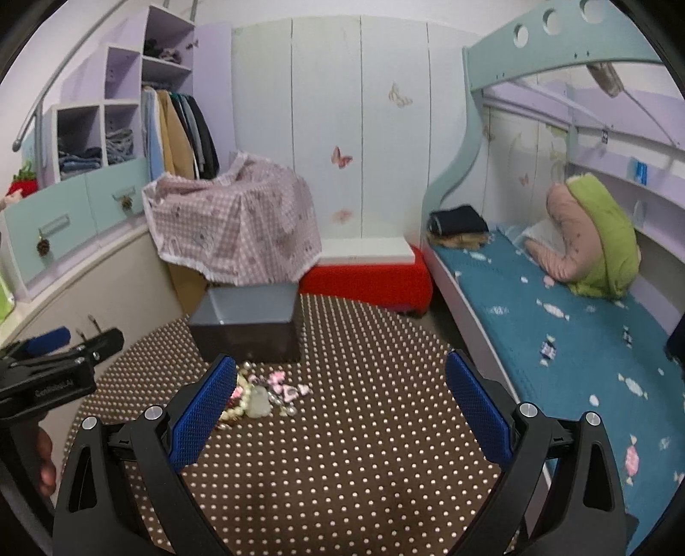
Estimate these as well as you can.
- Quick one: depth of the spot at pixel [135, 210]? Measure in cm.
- Roughly 84.9 centimetres.
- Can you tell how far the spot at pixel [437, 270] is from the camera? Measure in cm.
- Approximately 132.9 centimetres.
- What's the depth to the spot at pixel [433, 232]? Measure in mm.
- 1415 millimetres from the camera.
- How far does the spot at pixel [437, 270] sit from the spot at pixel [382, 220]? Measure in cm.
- Straight line: 49.3 centimetres.
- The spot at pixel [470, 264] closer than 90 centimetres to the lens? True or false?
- False.
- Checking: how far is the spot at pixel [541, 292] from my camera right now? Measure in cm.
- 92.9 centimetres, roughly.
